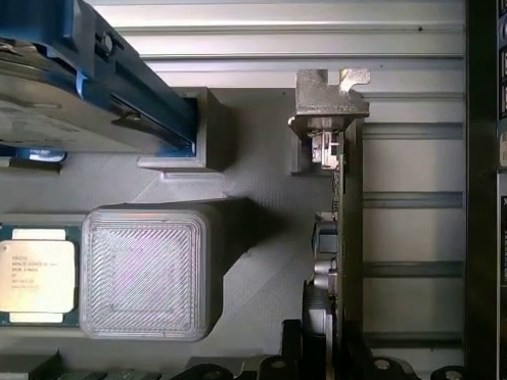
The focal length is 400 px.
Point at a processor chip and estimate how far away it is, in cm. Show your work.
Pixel: (35, 271)
Endpoints: (35, 240), (35, 313)
Size in pixels = 313 - 240 = 73 px
Actual size ≈ 3.8 cm
Distance from the camera = focal length × actual size / size in pixels = 400 × 3.8 / 73 = 20.8 cm
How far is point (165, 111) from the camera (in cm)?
15.4
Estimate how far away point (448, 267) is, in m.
0.227
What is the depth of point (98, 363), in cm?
22.1
